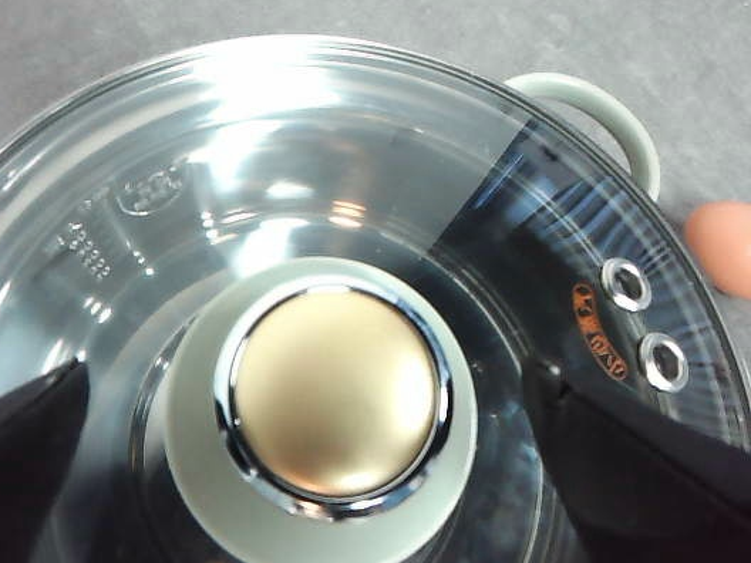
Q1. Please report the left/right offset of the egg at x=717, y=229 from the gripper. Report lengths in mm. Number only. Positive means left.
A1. -203

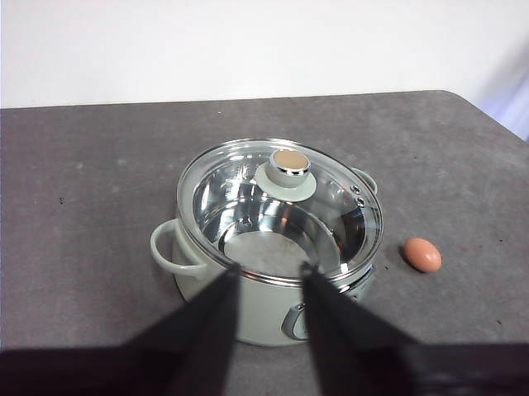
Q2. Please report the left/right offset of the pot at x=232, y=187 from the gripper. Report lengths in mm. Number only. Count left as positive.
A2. +50

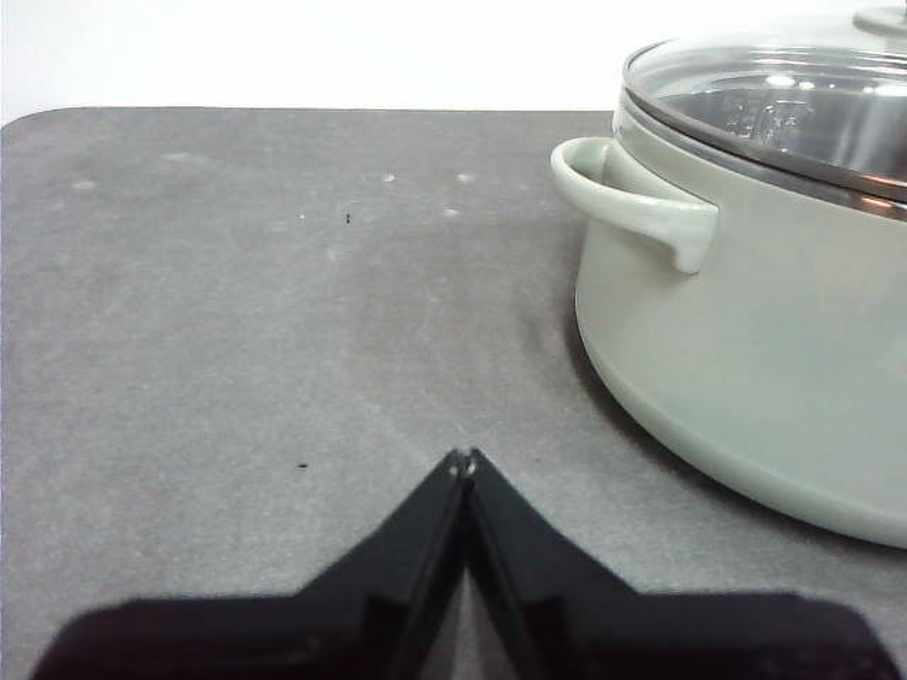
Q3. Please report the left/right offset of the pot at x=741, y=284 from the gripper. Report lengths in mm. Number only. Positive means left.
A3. -86

